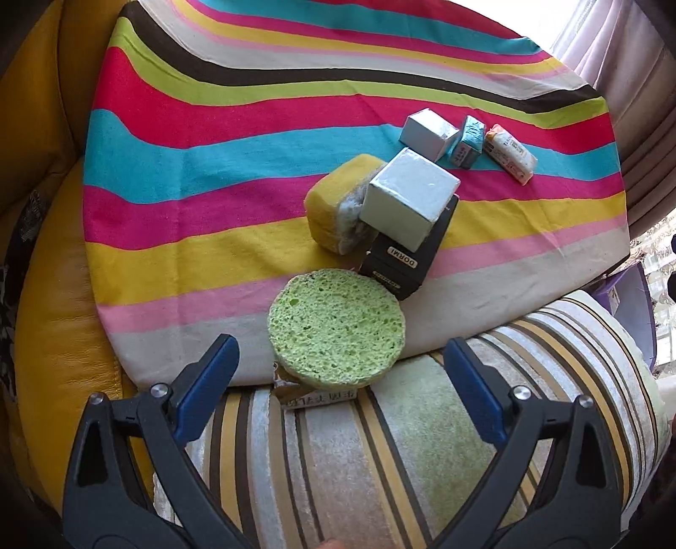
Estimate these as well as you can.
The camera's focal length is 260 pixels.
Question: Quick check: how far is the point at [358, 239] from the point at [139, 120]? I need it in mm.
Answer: ~235 mm

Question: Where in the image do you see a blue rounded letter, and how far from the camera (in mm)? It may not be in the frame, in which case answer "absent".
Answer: absent

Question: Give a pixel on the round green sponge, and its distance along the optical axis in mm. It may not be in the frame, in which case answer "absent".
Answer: [336, 329], 143 mm

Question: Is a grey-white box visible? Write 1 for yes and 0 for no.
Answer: 1

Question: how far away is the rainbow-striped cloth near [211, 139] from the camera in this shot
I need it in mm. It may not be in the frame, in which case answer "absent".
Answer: Close to 217 mm.

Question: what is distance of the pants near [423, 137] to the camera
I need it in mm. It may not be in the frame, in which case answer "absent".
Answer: absent

